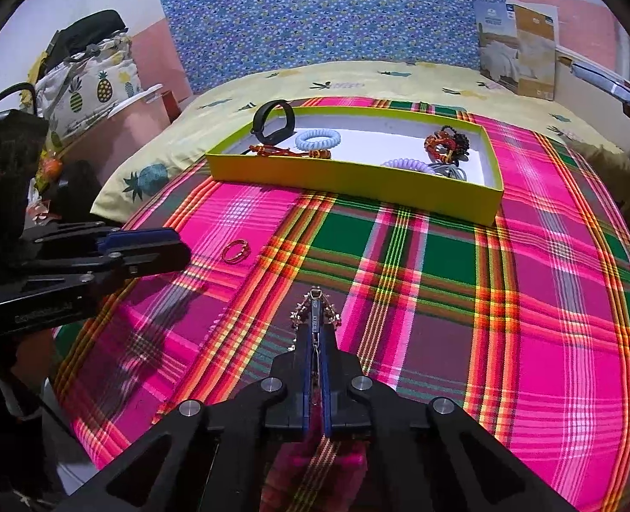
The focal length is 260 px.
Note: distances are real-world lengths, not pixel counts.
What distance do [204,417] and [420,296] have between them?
0.415 feet

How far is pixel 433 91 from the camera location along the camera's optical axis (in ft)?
2.356

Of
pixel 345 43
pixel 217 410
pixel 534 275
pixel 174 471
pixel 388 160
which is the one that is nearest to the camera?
pixel 174 471

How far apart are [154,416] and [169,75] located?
1686mm

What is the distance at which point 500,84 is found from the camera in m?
0.907

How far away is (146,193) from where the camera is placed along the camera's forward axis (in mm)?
584

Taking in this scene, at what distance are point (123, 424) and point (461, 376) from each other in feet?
0.639

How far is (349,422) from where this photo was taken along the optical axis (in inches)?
2.48

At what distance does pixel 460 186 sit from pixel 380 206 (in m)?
0.065

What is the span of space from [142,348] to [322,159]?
0.190 m

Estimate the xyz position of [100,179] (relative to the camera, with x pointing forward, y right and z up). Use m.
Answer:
(0.824, -0.939, 0.348)

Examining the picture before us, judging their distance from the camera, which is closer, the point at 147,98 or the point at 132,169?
the point at 132,169

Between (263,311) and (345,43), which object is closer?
(263,311)

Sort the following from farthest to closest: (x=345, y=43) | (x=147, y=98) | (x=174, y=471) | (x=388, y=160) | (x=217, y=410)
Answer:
1. (x=345, y=43)
2. (x=147, y=98)
3. (x=388, y=160)
4. (x=217, y=410)
5. (x=174, y=471)

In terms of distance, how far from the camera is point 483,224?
0.170m

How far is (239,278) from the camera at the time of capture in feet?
0.556

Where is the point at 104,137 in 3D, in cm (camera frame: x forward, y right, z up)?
(71.4, -84.1, 48.6)

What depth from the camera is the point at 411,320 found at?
5.23 inches

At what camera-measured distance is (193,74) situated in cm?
113.4

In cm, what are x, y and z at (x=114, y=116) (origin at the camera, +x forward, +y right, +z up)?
(67.3, -76.5, 54.8)

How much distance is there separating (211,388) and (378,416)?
97 mm

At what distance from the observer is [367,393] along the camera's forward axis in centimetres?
7.2

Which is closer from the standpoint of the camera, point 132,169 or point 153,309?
point 153,309
